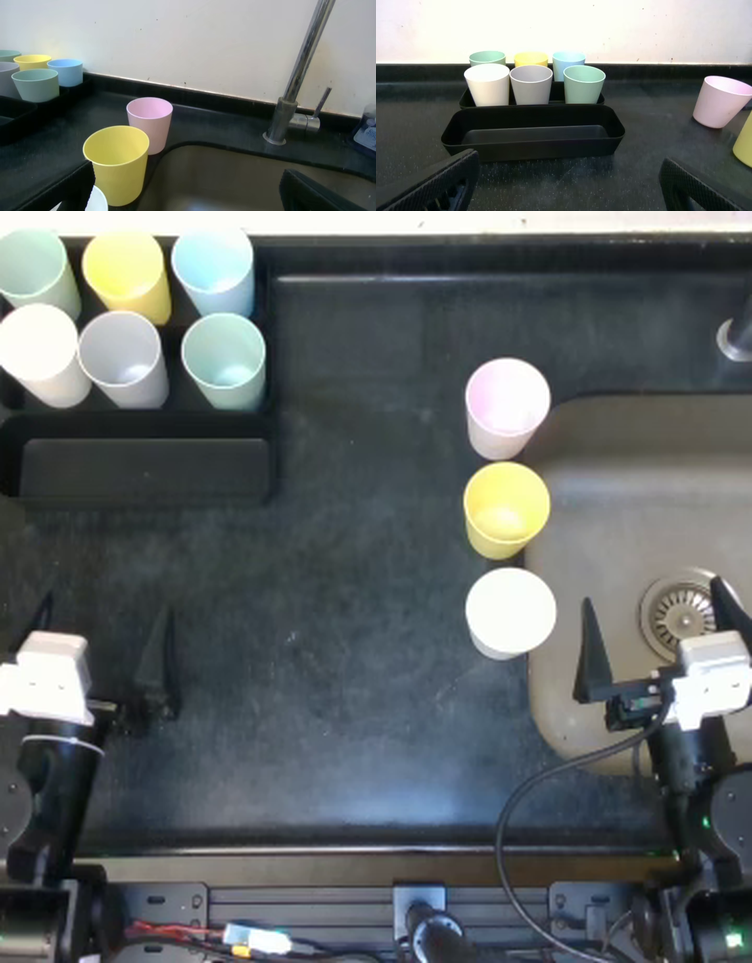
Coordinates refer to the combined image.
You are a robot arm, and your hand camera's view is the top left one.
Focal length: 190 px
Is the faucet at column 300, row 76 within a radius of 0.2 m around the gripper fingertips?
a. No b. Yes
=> a
